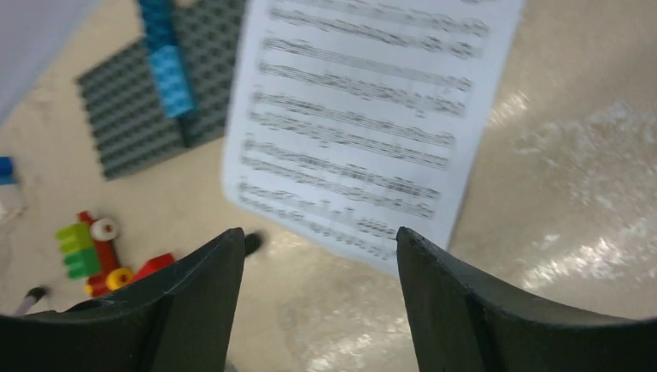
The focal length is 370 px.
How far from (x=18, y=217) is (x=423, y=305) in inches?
26.44

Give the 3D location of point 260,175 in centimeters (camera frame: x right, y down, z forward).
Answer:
(-6.8, -1.1, 36.8)

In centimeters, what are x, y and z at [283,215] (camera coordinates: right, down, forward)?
(-4.4, 2.9, 36.5)

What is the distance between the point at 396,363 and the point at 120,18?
1.577 ft

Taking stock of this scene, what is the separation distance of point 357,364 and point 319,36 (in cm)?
30.5

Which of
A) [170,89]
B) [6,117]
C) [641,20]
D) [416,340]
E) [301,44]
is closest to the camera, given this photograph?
[416,340]

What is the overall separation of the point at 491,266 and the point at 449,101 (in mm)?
134

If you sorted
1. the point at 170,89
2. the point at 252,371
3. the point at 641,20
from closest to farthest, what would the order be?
the point at 641,20
the point at 170,89
the point at 252,371

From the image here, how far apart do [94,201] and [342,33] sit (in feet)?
1.271

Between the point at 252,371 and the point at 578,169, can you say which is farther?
the point at 252,371

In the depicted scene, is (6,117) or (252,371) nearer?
(252,371)

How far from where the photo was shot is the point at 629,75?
25.0 centimetres

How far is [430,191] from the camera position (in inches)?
12.14

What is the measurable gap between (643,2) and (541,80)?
0.071 meters

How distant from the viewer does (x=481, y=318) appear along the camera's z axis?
70 millimetres

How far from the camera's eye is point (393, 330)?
0.334 meters

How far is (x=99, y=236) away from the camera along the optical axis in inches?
17.48

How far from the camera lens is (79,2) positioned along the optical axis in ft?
1.449

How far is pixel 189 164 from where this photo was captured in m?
0.408

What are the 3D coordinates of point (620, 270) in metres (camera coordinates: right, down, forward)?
(0.205, 0.059, 0.262)

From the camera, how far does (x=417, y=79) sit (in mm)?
304

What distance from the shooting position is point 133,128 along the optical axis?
0.410 meters
